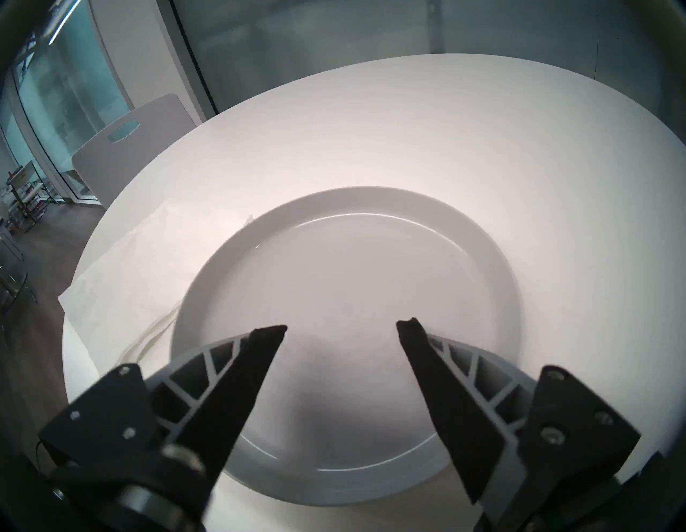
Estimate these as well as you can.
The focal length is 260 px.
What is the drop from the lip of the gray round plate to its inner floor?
0.015m
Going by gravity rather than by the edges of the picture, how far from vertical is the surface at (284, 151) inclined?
90°
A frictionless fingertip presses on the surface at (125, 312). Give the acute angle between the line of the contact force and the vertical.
1°
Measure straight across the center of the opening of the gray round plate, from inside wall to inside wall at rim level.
0.183m
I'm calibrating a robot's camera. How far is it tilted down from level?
48°
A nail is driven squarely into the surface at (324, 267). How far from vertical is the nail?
1°
